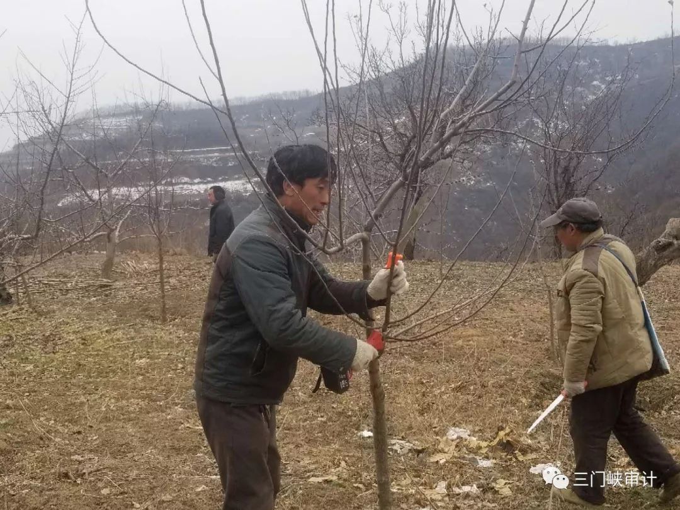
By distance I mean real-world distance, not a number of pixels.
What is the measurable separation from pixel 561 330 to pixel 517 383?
2.33 metres

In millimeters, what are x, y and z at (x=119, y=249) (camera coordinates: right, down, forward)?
(-6194, -168, 16266)

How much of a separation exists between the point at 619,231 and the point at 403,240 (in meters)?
13.4

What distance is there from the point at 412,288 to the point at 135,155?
15.8 ft

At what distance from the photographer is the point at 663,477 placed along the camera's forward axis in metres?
3.03

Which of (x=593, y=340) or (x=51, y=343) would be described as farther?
(x=51, y=343)

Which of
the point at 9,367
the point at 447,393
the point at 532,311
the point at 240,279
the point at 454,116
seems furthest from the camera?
the point at 532,311

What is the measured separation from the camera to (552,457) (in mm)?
3814

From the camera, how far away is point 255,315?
188 cm

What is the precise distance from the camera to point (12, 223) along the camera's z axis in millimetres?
4184

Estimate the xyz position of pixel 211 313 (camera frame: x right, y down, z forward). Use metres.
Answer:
(-0.46, 0.21, 2.09)

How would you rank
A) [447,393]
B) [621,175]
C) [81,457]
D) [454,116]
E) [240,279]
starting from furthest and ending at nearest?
1. [621,175]
2. [447,393]
3. [81,457]
4. [454,116]
5. [240,279]

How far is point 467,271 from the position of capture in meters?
11.1

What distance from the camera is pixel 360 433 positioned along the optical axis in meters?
4.30

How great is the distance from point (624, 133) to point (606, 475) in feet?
27.2

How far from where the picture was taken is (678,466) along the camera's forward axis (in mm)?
3029

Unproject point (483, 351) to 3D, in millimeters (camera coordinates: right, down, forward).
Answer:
(1542, 1029, 6211)

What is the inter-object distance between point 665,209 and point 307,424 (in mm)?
20705

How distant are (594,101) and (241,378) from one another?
8663mm

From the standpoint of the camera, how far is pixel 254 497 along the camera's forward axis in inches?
83.0

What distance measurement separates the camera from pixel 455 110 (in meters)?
2.74

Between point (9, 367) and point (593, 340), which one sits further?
point (9, 367)

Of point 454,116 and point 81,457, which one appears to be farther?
point 81,457
